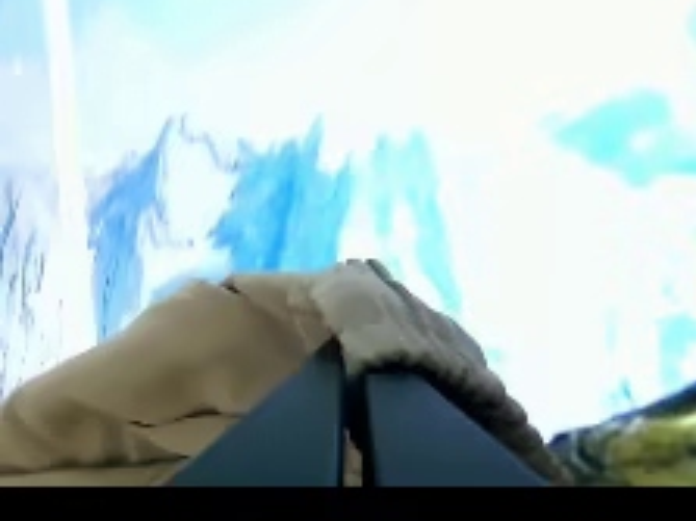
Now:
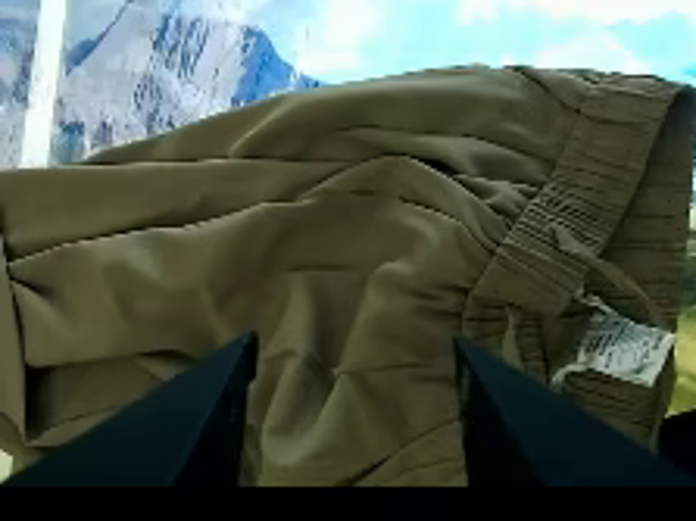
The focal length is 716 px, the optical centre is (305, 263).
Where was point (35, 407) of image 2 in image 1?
out of view
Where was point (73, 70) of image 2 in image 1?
out of view
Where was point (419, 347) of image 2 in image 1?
out of view
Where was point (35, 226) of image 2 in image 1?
out of view
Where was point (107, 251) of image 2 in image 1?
out of view
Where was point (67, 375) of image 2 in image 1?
out of view
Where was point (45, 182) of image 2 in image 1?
out of view
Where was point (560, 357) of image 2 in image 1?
out of view
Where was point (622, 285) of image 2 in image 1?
out of view
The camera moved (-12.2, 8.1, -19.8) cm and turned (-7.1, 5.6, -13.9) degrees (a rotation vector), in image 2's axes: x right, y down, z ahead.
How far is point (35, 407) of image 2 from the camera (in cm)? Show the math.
In image 1: out of view, so can't triangulate
Depth ≈ 62.9 cm
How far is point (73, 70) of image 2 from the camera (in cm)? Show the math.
In image 1: out of view, so can't triangulate
Depth ≈ 80.5 cm
